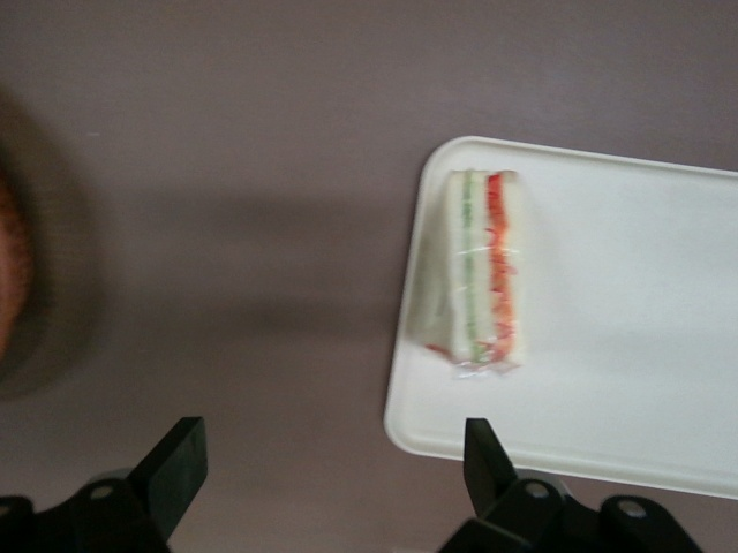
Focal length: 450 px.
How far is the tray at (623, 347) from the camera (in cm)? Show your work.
Real size ≈ 27.1 cm
Opposite edges: (558, 473), (603, 156)
Apparent size = sqrt((603 - 558)^2 + (473 - 156)^2) = 320 px
Depth = focal length * real size / apparent size = 450 * 27.1 / 320 = 38.1 cm
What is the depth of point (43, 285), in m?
0.38
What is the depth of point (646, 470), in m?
0.39
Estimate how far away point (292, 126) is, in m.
0.33
